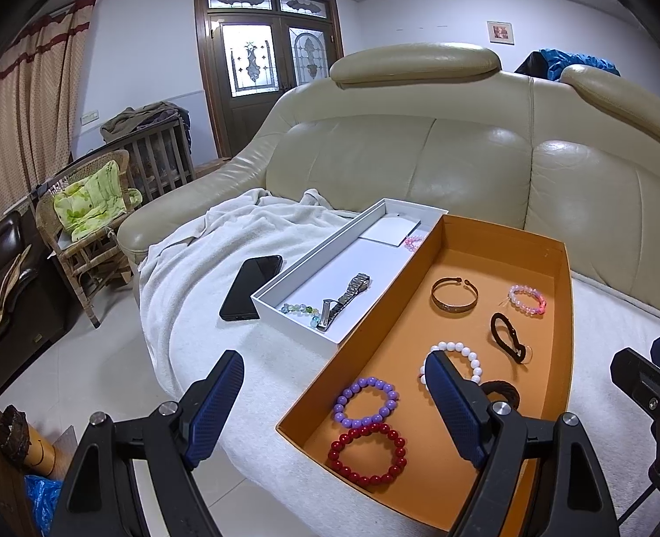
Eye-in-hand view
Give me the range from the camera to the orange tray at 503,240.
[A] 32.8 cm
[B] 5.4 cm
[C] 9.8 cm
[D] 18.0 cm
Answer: [A]
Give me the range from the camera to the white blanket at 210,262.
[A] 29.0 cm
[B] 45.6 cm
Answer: [B]
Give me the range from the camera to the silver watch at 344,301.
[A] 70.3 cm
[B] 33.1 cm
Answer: [B]
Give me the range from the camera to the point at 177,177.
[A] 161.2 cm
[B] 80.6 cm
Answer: [A]
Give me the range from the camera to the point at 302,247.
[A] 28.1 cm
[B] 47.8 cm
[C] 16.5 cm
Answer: [B]
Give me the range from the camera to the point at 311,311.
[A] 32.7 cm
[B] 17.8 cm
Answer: [A]
